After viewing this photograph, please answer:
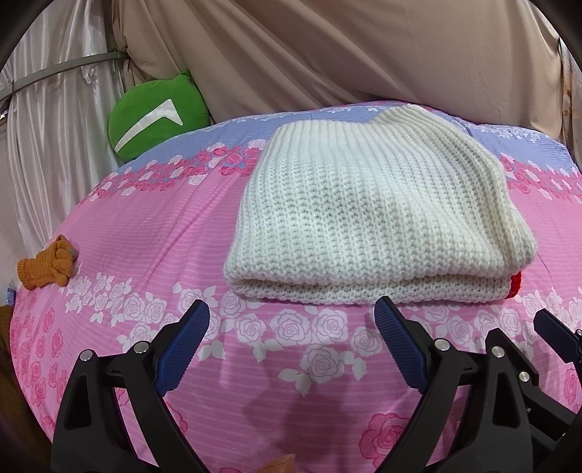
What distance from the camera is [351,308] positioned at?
0.462 feet

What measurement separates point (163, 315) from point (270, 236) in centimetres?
11.1

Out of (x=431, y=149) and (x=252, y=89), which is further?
(x=252, y=89)

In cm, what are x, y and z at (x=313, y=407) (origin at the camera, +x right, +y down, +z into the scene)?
(1.3, 9.4, 9.7)

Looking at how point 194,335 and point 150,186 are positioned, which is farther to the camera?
point 150,186

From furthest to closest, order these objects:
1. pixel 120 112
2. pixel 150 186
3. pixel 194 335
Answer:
pixel 120 112, pixel 150 186, pixel 194 335

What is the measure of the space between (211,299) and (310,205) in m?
0.102

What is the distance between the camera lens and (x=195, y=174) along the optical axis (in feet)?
1.066

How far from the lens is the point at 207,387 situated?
11.1 cm

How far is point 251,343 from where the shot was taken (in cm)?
13.3

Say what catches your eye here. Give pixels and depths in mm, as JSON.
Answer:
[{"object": "rose-print bedspread", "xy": [152, 226], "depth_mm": 244}, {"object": "white knit sweater", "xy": [371, 218], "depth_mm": 127}]

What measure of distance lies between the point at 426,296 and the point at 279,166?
0.140 m

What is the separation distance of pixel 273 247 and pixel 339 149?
0.322 feet

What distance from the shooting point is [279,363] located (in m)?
0.121

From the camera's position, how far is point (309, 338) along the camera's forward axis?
0.428ft

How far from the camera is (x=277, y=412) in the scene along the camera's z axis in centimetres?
9.7

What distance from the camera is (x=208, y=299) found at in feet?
0.528

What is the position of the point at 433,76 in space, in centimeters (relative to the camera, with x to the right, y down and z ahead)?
(35.8, -40.1, 36.5)
